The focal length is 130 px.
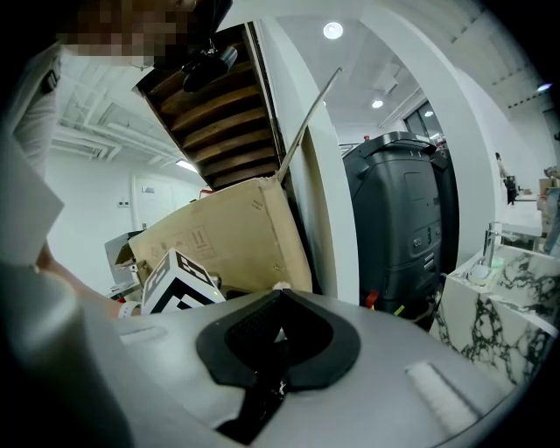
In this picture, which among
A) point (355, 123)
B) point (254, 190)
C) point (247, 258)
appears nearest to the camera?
point (254, 190)

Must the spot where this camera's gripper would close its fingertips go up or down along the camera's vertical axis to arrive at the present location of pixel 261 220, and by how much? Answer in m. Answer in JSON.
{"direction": "up", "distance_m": 0.057}

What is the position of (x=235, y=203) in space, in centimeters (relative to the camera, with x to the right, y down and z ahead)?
(-7.5, -3.3, 21.7)

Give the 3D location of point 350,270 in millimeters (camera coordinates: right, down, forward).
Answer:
(274, 188, 463)

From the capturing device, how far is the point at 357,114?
171.90 inches

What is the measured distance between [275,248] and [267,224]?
4.6 cm

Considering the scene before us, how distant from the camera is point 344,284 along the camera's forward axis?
1.562ft

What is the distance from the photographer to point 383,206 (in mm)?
498

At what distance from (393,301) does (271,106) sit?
2248 mm

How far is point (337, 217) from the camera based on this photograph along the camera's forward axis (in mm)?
446

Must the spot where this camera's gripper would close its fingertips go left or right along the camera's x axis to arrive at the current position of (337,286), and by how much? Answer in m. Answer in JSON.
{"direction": "right", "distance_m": 0.241}

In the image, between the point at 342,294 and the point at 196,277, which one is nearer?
the point at 196,277

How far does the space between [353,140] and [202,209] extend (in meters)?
6.863

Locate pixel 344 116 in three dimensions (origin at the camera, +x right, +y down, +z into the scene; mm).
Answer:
(2773, -4575, 4464)

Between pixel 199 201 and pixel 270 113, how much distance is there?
5.570 ft

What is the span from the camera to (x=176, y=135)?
4.109ft

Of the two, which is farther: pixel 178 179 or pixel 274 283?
pixel 178 179

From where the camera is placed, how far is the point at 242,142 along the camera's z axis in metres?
1.549

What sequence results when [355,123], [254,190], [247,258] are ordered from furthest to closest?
[355,123]
[247,258]
[254,190]

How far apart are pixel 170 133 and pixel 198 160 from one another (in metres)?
0.537

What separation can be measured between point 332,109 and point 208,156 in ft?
18.992

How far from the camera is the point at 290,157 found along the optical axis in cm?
19.3

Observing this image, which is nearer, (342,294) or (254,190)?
(254,190)

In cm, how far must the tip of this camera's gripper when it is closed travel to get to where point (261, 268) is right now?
14.8

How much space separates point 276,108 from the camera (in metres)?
1.449

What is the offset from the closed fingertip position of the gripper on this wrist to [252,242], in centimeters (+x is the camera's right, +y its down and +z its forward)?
(-4.3, -1.7, 12.7)

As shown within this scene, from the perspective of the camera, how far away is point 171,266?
104 millimetres
